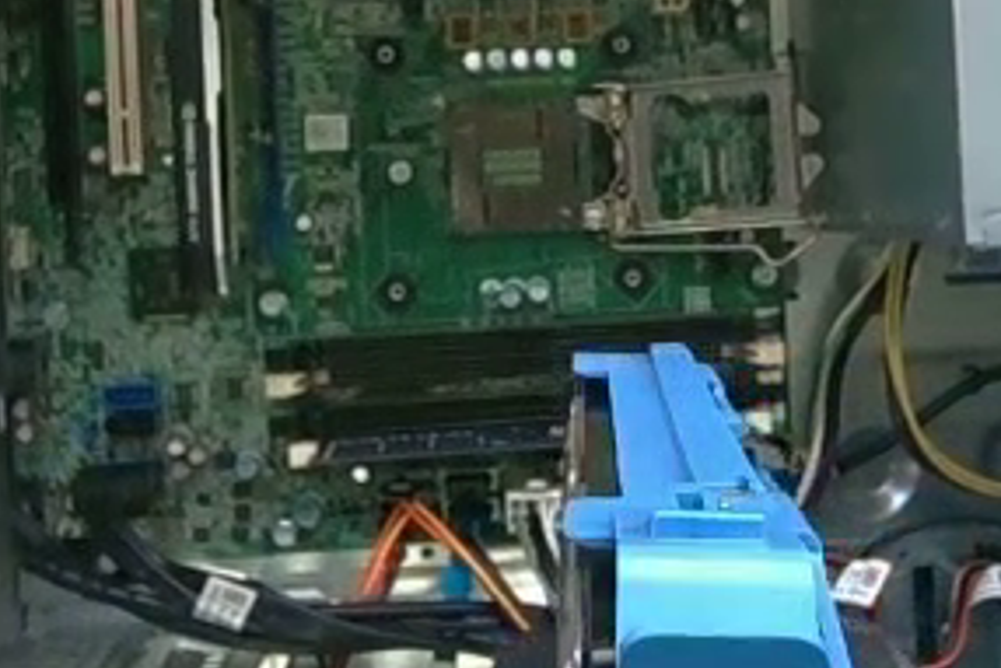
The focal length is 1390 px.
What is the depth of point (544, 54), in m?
0.436
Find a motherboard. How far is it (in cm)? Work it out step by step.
Location: (379, 127)
Edge pixels: (0, 171), (801, 144)
Size in the image = sqrt((801 - 0)^2 + (171 - 144)^2) = 801 px
Actual size: about 24.7 cm
Distance = focal length * actual size / size in the image = 1390 * 24.7 / 801 = 42.9 cm
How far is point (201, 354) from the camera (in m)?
0.431
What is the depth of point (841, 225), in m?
0.412
